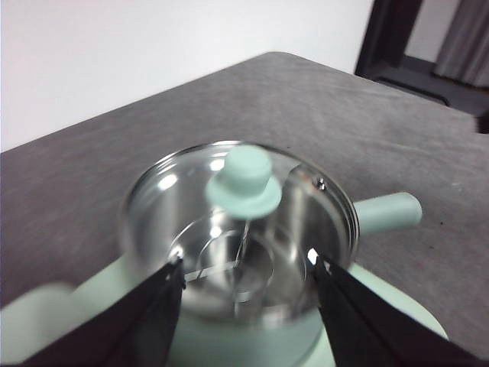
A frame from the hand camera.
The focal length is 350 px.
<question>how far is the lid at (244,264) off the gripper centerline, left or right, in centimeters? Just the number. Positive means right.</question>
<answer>-0.5</answer>
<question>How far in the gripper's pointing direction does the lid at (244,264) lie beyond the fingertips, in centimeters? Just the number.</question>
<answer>9.1</answer>
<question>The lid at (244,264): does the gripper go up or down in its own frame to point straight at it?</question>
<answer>down</answer>
